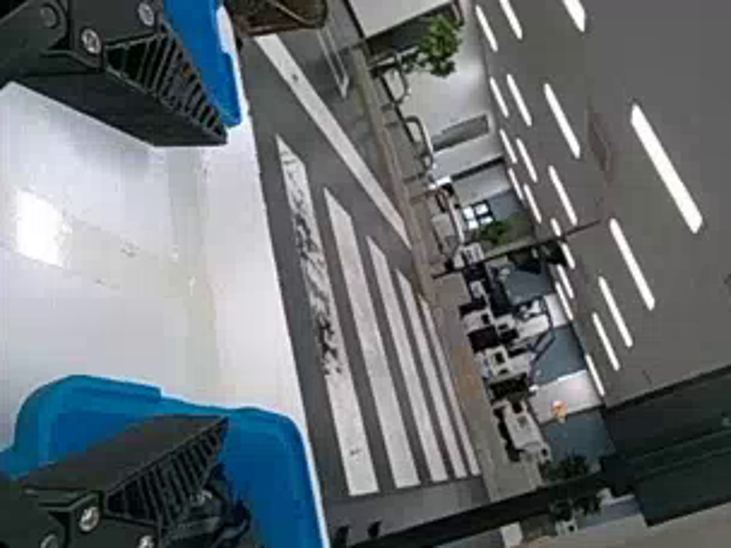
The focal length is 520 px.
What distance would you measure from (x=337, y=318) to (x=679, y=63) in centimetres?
298.6

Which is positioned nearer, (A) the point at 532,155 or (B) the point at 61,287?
(B) the point at 61,287

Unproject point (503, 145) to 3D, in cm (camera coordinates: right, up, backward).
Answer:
(216.5, 200.9, -798.9)

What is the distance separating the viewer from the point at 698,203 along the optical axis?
398.4 cm

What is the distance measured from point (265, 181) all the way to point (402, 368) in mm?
2053

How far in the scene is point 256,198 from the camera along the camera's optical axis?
0.731 meters

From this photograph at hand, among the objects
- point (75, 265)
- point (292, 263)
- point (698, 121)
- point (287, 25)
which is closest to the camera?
point (75, 265)

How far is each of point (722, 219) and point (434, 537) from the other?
11.534 feet

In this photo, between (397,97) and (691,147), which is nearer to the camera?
(691,147)

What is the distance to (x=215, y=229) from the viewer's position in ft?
1.949

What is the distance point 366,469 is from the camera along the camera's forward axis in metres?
2.857

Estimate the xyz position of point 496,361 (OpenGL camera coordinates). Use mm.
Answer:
(2452, -1637, -9547)

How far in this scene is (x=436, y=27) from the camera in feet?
25.690

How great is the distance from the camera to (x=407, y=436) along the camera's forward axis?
12.440 ft

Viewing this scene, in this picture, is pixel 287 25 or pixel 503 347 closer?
pixel 287 25

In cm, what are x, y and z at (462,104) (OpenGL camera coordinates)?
(152.3, 263.5, -800.7)

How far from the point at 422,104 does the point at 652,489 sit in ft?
24.502

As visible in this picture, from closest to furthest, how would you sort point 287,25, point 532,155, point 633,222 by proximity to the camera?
1. point 287,25
2. point 633,222
3. point 532,155

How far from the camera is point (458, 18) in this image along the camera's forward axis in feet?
25.598

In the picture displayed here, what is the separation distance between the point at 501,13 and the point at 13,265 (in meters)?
8.057

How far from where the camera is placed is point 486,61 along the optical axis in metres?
7.790

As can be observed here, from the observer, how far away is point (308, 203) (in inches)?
140.45

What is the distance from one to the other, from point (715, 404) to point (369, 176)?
16.656 ft
